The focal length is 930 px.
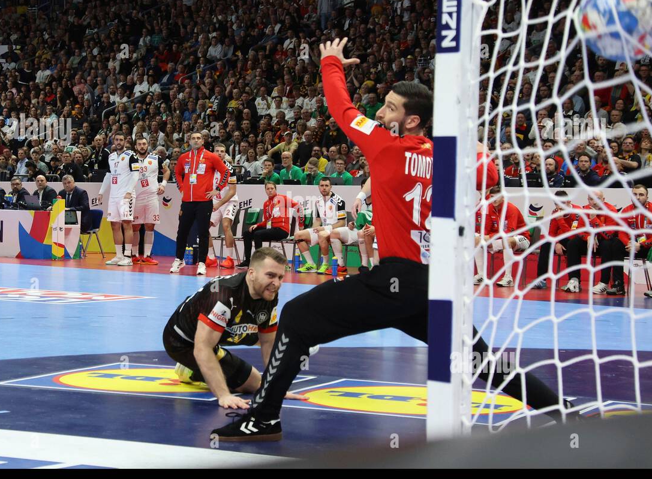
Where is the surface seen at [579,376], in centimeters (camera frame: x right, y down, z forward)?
(172, 93, 634)

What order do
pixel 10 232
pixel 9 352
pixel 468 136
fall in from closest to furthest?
pixel 468 136
pixel 9 352
pixel 10 232

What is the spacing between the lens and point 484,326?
3.81 m

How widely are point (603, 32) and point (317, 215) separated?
1150 cm

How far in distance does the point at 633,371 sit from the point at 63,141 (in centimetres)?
1949

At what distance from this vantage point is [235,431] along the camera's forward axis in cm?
428

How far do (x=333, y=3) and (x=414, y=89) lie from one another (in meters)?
19.3

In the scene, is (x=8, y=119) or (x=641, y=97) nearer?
(x=641, y=97)

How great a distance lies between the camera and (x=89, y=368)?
247 inches

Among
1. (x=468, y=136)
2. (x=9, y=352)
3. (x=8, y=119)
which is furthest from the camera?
(x=8, y=119)

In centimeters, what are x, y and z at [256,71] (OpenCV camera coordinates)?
(-164, -396, 2175)

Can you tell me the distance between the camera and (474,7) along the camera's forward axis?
3290 mm

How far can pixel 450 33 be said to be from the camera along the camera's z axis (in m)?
3.21

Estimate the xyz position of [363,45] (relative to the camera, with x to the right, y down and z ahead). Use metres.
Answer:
(0.84, -4.31, 20.62)

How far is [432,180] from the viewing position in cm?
356

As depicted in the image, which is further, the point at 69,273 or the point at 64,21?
the point at 64,21

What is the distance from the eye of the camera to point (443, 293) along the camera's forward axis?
327 cm

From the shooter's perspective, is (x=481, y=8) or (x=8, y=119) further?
(x=8, y=119)

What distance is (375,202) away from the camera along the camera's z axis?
4.18 metres

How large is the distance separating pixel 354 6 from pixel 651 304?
42.7 feet

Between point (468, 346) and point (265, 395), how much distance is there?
1283 millimetres

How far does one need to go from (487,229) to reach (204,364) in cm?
900

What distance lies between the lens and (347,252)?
15357 millimetres
